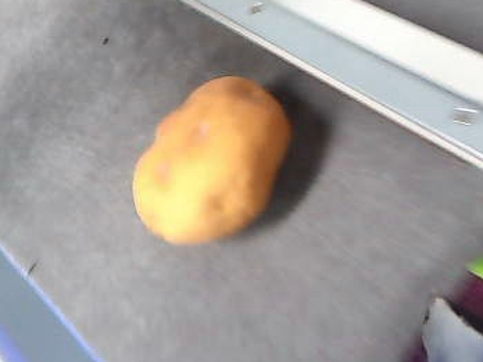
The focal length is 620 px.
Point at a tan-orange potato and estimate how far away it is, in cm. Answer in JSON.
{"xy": [206, 174], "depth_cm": 30.2}
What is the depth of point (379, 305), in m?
0.290
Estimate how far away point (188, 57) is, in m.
0.387
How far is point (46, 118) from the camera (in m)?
0.429
